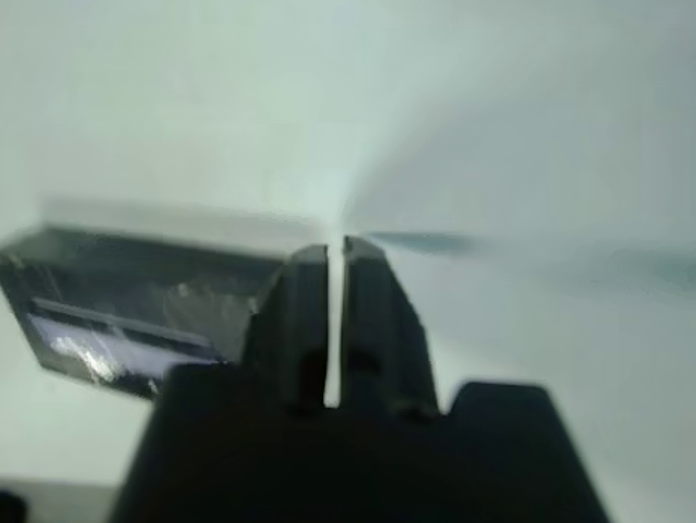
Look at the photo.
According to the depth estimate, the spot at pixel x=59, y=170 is 6.9 inches from the camera.
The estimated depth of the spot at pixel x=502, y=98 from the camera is 4.6 inches.
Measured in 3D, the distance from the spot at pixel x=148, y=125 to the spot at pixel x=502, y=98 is 4.5 inches.
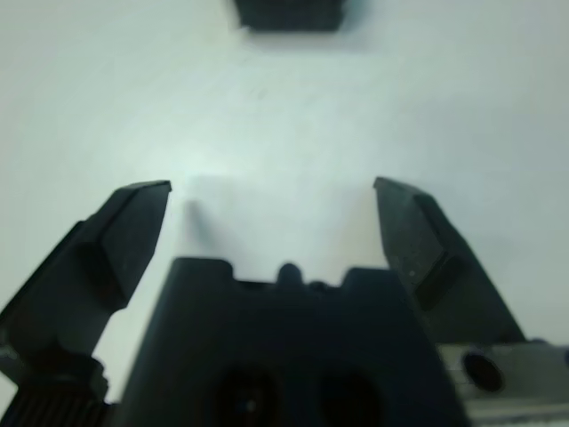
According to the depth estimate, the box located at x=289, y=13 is 4.8 inches from the camera.
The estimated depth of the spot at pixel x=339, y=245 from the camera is 5.3 inches.
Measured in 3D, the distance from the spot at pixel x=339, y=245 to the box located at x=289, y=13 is 4.5 inches.
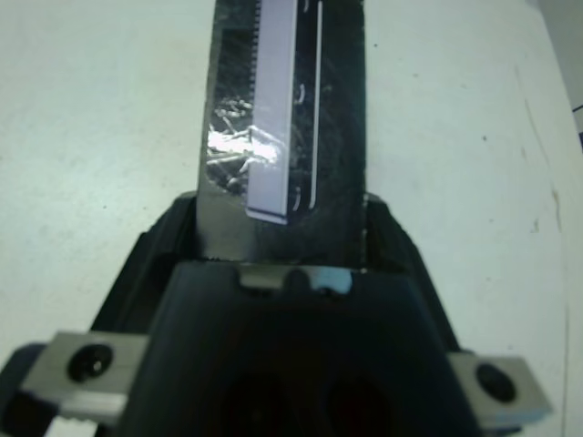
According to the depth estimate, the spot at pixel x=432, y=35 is 9.1 inches from the camera.
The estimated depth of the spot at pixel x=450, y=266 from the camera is 7.0 inches.
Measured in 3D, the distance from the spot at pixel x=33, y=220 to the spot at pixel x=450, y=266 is 9.2 inches.
